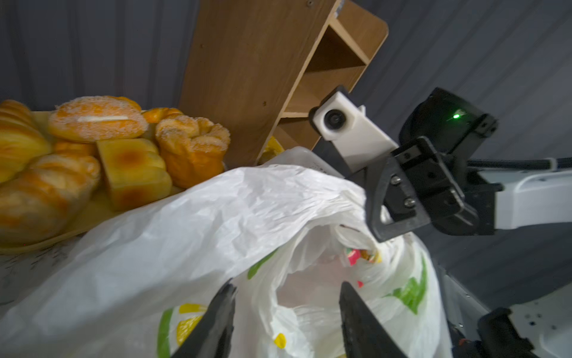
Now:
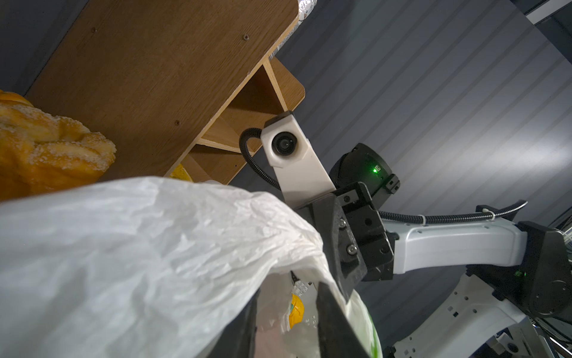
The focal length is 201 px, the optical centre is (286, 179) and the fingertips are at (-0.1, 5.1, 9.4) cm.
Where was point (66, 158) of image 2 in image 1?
[206, 145]
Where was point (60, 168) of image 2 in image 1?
[204, 152]
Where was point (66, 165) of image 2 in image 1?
[207, 149]
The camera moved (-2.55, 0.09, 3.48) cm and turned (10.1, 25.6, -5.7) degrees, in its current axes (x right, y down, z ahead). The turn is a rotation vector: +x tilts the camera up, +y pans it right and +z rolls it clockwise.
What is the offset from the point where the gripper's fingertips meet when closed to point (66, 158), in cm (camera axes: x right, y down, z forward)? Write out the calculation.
Same point in image 1: (206, 145)
Lens distortion: small
Without the rotation = (206, 145) rotated by (-10.1, -25.6, 5.7) degrees = (76, 160)
Parallax in x = 76 − 66 = 10 px
Pixels from centre = 76 − 286 = -210 px
Depth = (focal length × move right − pixels from centre × move ahead) / parallax = (201 × (-2.55) − (-210) × 3.48) / 10 = (-512.55 − (-730.8)) / 10 = 218.25 / 10 = 21.8 cm
Right of the camera = (x − centre x) × depth / focal length = (66 − 286) × 21.8 / 201 = -23.9 cm
Down from the camera = (y − centre y) × depth / focal length = (158 − 179) × 21.8 / 201 = -2.3 cm
Offset = (right, down, depth) − fingertips = (-23.9, -2.3, 21.8) − (-0.1, 5.1, 9.4) = (-23.8, -7.4, 12.4) cm
If I closed now, would that point be between the fingertips? no
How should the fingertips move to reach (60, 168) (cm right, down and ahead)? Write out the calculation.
Same point in image 1: (204, 152)
Lens distortion: small, but non-square pixels can throw off triangulation
Depth by eye ≈ 20.9 cm
Right of the camera = (x − centre x) × depth / focal length = (60 − 286) × 20.9 / 201 = -23.5 cm
Down from the camera = (y − centre y) × depth / focal length = (168 − 179) × 20.9 / 201 = -1.1 cm
Offset = (right, down, depth) − fingertips = (-23.5, -1.1, 20.9) − (-0.1, 5.1, 9.4) = (-23.4, -6.2, 11.5) cm
If I closed now, would that point be between the fingertips? no
